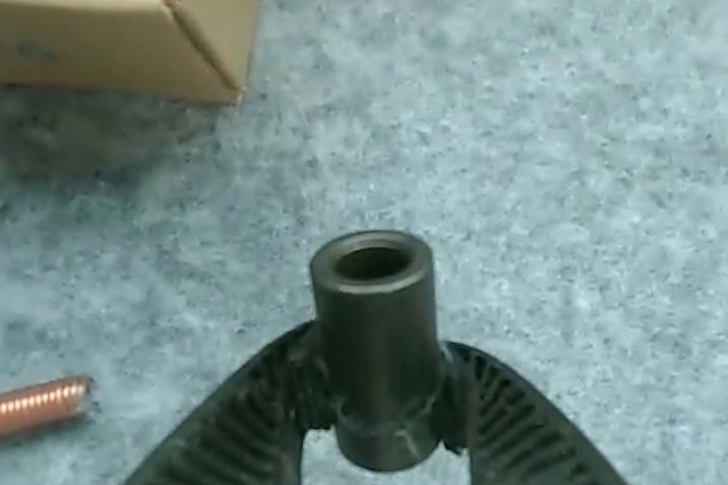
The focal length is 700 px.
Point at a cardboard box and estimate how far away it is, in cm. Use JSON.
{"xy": [6, 13], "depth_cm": 13.3}
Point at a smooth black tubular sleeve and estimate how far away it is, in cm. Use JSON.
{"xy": [394, 440], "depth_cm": 10.9}
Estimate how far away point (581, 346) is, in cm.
16.6
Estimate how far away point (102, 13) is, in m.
0.129
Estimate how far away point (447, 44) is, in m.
0.178
